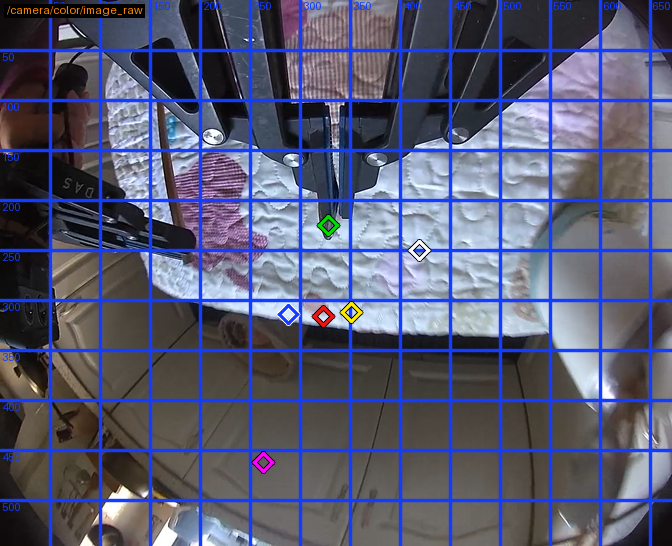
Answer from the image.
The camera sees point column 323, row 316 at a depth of 0.236 metres.
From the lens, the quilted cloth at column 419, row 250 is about 0.182 metres away.
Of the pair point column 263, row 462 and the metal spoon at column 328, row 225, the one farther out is point column 263, row 462.
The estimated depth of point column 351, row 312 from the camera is 0.222 metres.
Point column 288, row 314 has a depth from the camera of 0.251 metres.
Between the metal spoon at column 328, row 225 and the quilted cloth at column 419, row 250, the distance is 0.086 metres.
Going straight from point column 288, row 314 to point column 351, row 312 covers 0.067 metres.
